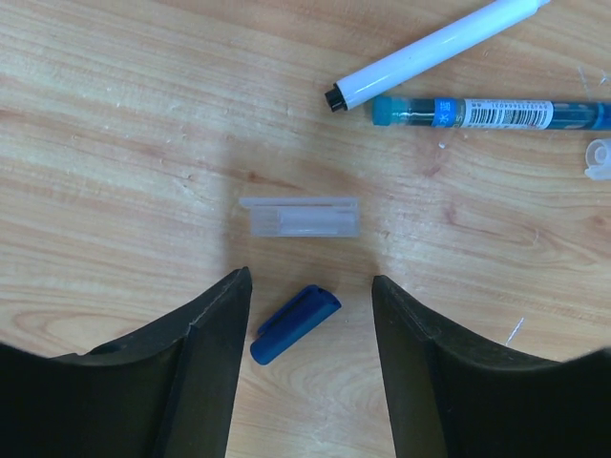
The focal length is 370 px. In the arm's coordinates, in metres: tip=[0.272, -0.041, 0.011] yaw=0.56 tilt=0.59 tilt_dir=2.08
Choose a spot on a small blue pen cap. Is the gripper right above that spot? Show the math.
Small blue pen cap: at (296, 325)
Going straight down, the gripper lands at: (309, 276)
Error right in the picture ≈ -0.005 m
Error up in the picture ≈ -0.018 m
Picture right, in the arm's axes = (cos(yaw), sin(yaw)) = (cos(0.56), sin(0.56)) = (0.847, 0.531)
Picture up, in the arm's axes = (-sin(yaw), cos(yaw)) = (-0.531, 0.847)
Move = error right × picture right + error up × picture up = -0.005 × (0.847, 0.531) + (-0.018) × (-0.531, 0.847) = (0.005, -0.018) m
Target = tip + move = (0.272, -0.041) + (0.005, -0.018) = (0.277, -0.059) m
Length of the move = √(0.005² + (-0.018)²) = 0.019 m
Lined up (within 0.02 m)? 0.019 < 0.02, so yes
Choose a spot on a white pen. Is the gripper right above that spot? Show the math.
White pen: at (433, 47)
Going straight down, the gripper lands at: (309, 276)
Error right in the picture ≈ 0.037 m
Error up in the picture ≈ 0.084 m
Picture right, in the arm's axes = (cos(yaw), sin(yaw)) = (cos(0.56), sin(0.56)) = (0.847, 0.531)
Picture up, in the arm's axes = (-sin(yaw), cos(yaw)) = (-0.531, 0.847)
Move = error right × picture right + error up × picture up = 0.037 × (0.847, 0.531) + 0.084 × (-0.531, 0.847) = (-0.013, 0.091) m
Target = tip + move = (0.272, -0.041) + (-0.013, 0.091) = (0.259, 0.050) m
Length of the move = √((-0.013)² + 0.091²) = 0.092 m
Lined up (within 0.02 m)? 0.092 ≥ 0.02, so no
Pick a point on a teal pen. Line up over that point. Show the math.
Teal pen: at (488, 113)
Going straight down, the gripper lands at: (309, 276)
Error right in the picture ≈ 0.058 m
Error up in the picture ≈ 0.064 m
Picture right, in the arm's axes = (cos(yaw), sin(yaw)) = (cos(0.56), sin(0.56)) = (0.847, 0.531)
Picture up, in the arm's axes = (-sin(yaw), cos(yaw)) = (-0.531, 0.847)
Move = error right × picture right + error up × picture up = 0.058 × (0.847, 0.531) + 0.064 × (-0.531, 0.847) = (0.015, 0.085) m
Target = tip + move = (0.272, -0.041) + (0.015, 0.085) = (0.287, 0.044) m
Length of the move = √(0.015² + 0.085²) = 0.086 m
Lined up before the move (within 0.02 m)? 0.086 ≥ 0.02, so no
